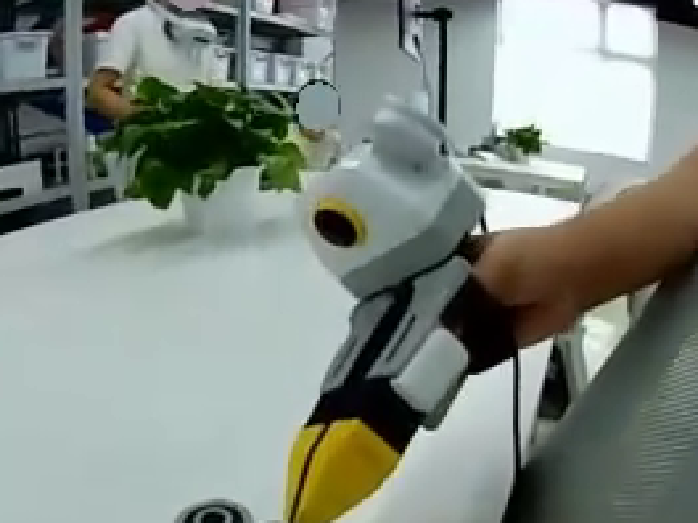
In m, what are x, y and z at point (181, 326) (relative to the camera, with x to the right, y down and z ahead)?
(-0.176, 0.064, 0.571)

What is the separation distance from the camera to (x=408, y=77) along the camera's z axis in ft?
18.171

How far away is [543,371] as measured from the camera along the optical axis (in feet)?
1.621

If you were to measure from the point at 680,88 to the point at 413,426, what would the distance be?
19.096 ft

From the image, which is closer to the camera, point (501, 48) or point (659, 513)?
point (659, 513)

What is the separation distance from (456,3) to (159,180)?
209.03 inches

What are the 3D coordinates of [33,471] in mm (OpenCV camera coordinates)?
(-213, 129, 313)

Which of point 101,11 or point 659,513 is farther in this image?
point 101,11

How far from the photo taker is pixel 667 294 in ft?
1.019

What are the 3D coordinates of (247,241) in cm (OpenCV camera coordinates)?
(-17.3, -3.7, 95.6)

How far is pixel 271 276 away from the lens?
2.463ft

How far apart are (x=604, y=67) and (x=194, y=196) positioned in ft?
17.069

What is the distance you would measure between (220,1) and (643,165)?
4.017 meters

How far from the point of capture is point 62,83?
2277 millimetres

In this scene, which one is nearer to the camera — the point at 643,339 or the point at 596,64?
the point at 643,339

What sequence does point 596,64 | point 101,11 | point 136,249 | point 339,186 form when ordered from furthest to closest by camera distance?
point 596,64 > point 101,11 > point 136,249 > point 339,186

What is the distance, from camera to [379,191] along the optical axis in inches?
9.68

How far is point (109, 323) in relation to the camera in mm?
577

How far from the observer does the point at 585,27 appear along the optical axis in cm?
494.8

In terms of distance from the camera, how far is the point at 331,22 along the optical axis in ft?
15.210

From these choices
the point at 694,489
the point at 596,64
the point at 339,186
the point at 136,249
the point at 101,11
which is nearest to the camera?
the point at 694,489

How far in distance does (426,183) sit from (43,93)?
283.9 cm

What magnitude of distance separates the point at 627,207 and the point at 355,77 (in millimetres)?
5782
